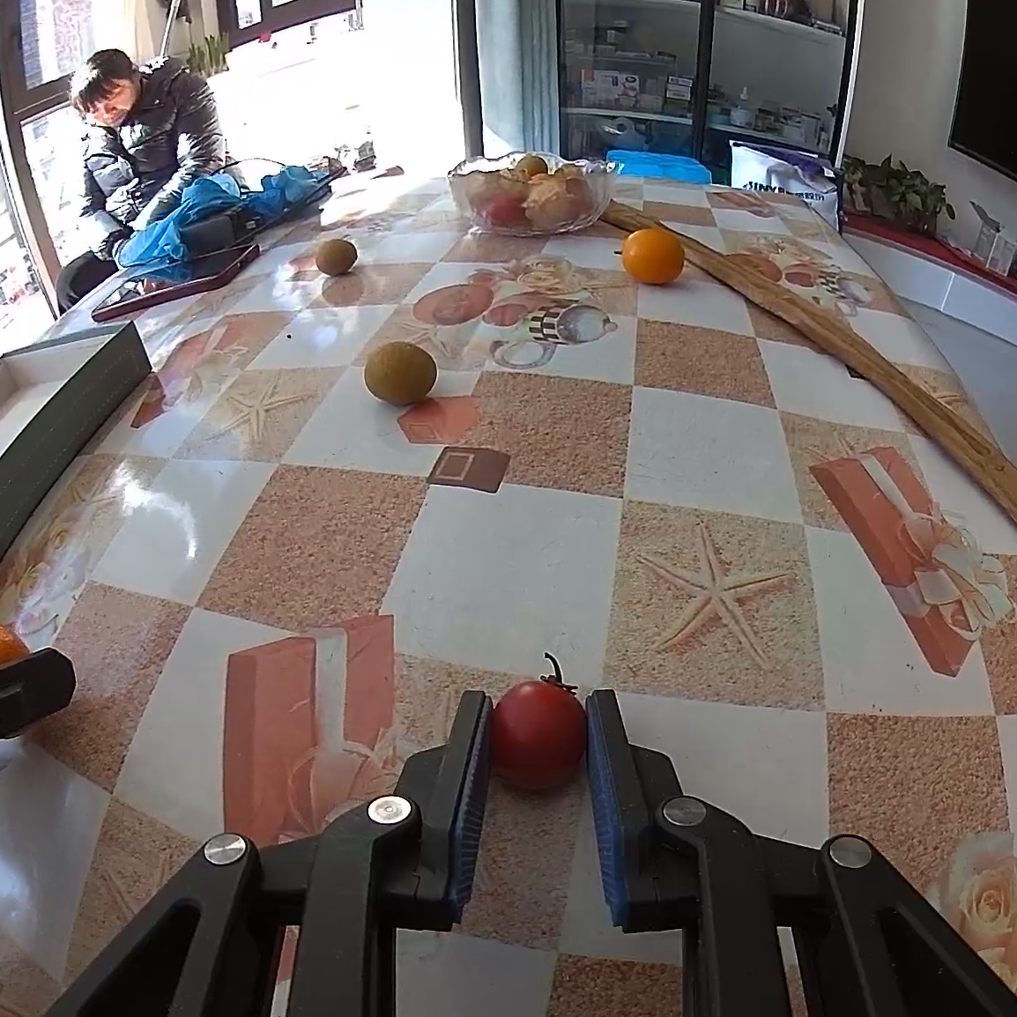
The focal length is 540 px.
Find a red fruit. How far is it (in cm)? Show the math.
Position in the image: (541, 723)
Edge pixels: (538, 680), (538, 789)
Size in pixels = 789 - 680 = 109 px
Actual size ≈ 2.3 cm
Depth = focal length · actual size / size in pixels = 540 · 2.3 / 109 = 11.4 cm
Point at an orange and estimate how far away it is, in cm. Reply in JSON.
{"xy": [654, 257], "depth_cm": 25.8}
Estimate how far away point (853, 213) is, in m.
1.39
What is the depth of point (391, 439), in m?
0.19
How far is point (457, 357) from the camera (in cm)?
22.7
